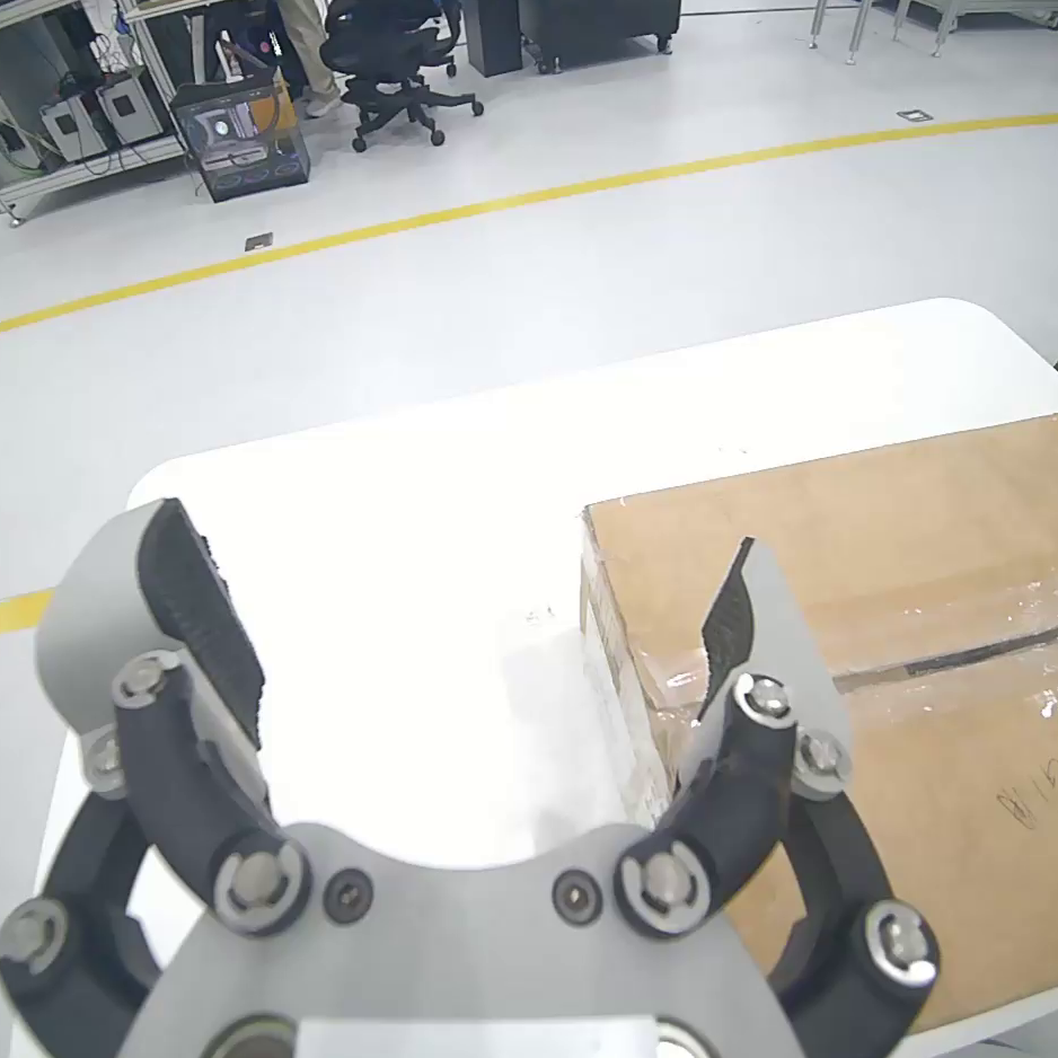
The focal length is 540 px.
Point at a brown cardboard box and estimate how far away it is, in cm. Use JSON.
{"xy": [1032, 799], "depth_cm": 17.2}
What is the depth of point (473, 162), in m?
2.075
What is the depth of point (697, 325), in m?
1.435
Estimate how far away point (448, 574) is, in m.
0.436
